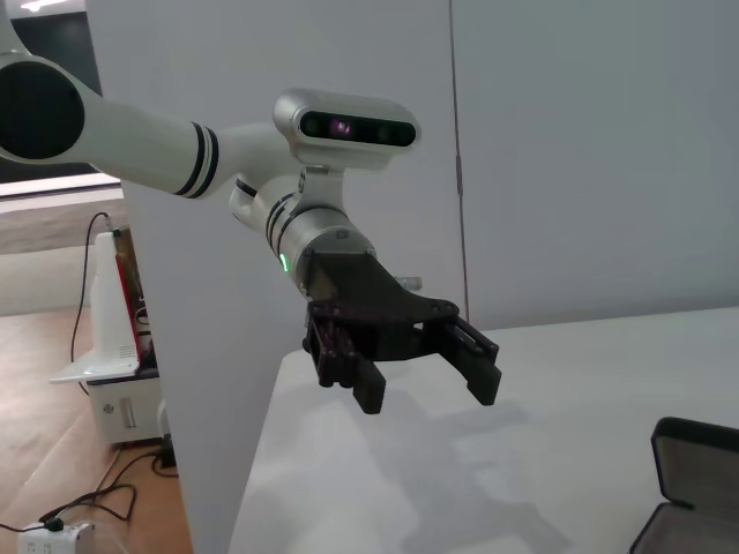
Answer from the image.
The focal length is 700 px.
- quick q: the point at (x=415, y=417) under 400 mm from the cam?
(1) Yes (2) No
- (2)
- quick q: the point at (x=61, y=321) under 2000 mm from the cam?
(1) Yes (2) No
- (2)
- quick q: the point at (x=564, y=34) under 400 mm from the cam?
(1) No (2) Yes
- (1)
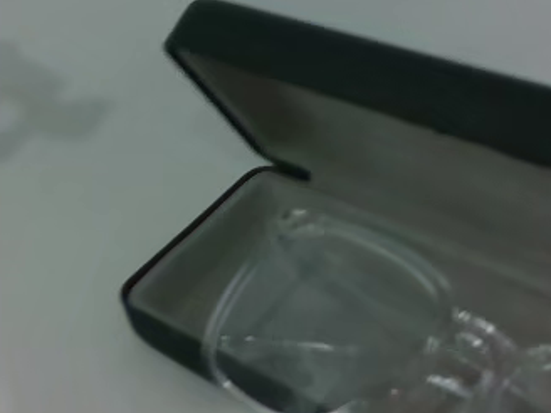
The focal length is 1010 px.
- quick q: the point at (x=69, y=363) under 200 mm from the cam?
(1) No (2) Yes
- (1)
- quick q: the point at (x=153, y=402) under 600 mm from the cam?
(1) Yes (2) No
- (1)
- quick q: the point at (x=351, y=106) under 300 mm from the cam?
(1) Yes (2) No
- (1)
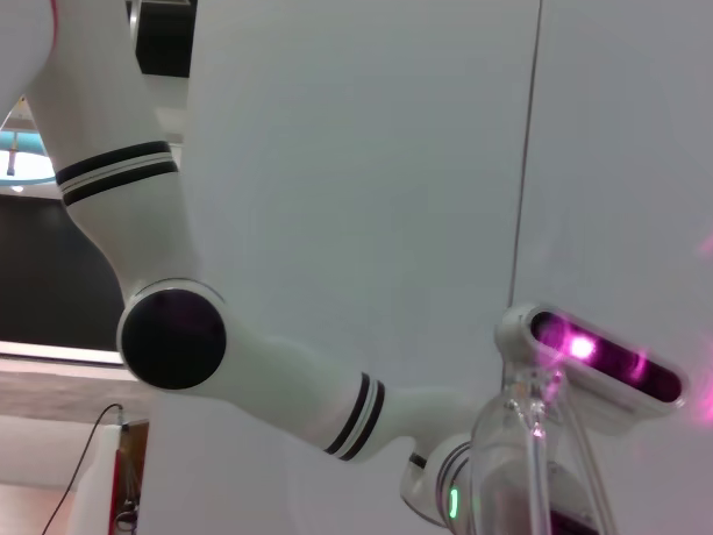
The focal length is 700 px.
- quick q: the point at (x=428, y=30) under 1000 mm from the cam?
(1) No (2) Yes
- (2)
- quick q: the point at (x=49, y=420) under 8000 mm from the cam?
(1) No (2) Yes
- (2)
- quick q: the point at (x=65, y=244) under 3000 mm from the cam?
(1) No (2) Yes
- (1)
